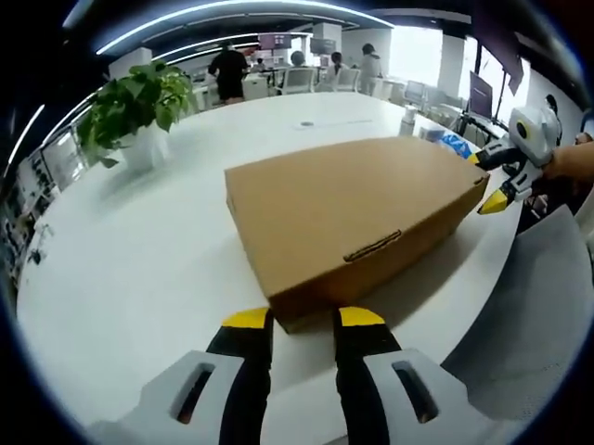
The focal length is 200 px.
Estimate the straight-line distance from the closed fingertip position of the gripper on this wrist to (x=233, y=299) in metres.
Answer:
0.10

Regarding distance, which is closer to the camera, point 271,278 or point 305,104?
point 271,278

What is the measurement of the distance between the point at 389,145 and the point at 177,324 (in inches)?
13.02

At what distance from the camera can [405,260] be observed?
0.14 meters

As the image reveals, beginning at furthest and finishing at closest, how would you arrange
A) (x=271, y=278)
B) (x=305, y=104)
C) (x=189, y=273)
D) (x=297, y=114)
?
(x=305, y=104), (x=297, y=114), (x=189, y=273), (x=271, y=278)

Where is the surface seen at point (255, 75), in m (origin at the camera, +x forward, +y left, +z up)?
(2.631, 0.842, 2.515)

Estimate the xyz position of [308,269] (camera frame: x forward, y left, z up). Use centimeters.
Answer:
(9.3, -0.2, -2.3)

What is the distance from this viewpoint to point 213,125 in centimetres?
60.3

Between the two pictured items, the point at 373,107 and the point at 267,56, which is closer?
the point at 373,107

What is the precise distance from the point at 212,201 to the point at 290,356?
0.26 metres

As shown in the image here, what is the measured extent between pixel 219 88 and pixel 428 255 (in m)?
2.94

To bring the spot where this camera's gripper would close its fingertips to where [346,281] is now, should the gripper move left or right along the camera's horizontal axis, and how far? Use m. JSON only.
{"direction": "right", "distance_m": 0.027}

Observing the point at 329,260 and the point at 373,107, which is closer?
the point at 329,260

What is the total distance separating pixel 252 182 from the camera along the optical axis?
16.2 cm

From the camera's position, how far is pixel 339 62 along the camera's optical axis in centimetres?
232.3

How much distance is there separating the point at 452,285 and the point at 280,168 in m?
0.25

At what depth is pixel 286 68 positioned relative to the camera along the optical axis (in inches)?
79.40

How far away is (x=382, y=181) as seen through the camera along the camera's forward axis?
0.15m

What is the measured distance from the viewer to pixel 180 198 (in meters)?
0.31

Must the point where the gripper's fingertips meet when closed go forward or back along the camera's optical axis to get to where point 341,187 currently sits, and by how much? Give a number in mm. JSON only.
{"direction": "forward", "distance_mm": 23}

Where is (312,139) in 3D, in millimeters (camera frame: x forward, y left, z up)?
(459, -20, 203)

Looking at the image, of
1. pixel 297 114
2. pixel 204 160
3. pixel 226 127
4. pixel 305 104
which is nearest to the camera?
pixel 204 160

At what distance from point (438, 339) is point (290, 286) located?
0.609 feet

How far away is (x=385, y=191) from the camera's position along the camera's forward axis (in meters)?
0.14

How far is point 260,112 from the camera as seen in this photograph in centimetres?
67.4

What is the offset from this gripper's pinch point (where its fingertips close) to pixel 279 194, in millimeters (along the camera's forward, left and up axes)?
(20, 16, 70)

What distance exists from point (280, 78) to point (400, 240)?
314.0cm
